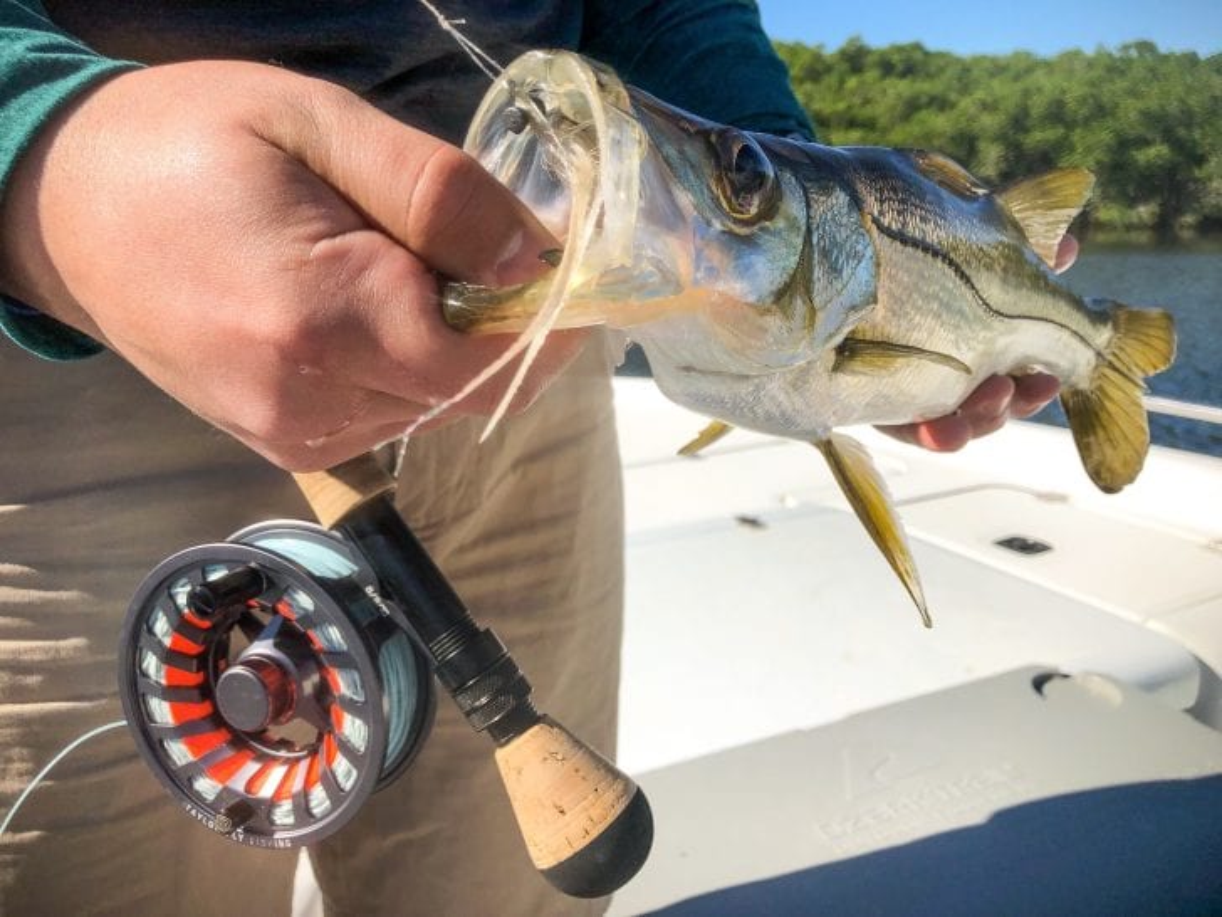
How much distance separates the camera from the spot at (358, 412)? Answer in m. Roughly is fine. 0.45 m
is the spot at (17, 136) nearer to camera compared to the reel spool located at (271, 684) yes
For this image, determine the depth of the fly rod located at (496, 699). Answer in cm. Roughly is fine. 56 cm
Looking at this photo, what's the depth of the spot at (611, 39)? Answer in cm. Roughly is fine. 76 cm
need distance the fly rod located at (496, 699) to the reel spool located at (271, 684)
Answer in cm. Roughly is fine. 8 cm
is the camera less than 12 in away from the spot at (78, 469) no
